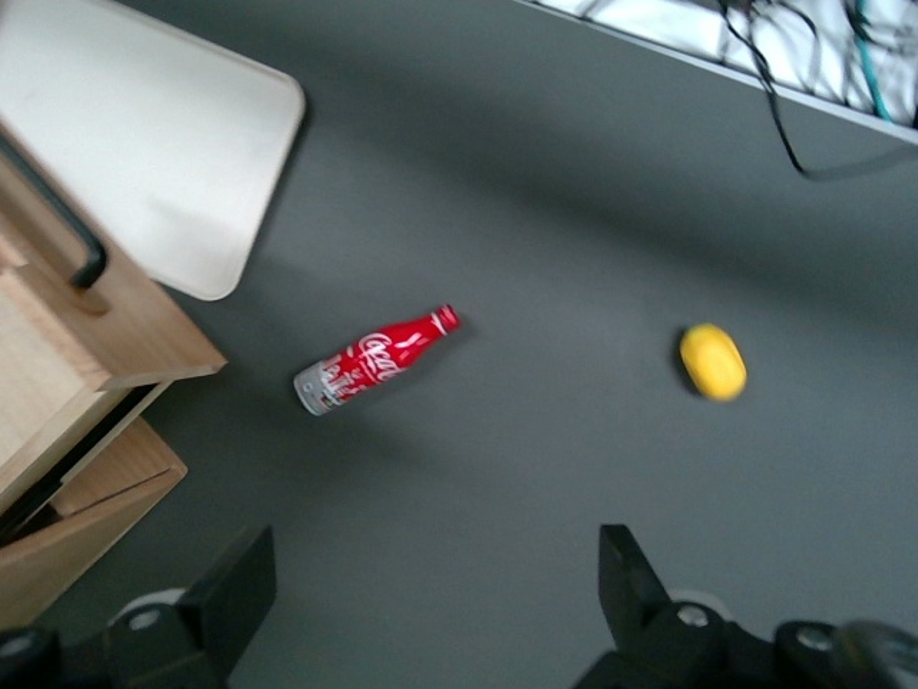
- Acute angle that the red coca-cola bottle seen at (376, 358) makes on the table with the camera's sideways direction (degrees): 28 degrees
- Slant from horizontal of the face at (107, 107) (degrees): 0 degrees
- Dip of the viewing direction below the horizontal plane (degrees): 85 degrees
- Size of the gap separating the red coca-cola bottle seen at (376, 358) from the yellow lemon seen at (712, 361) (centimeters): 25 centimetres
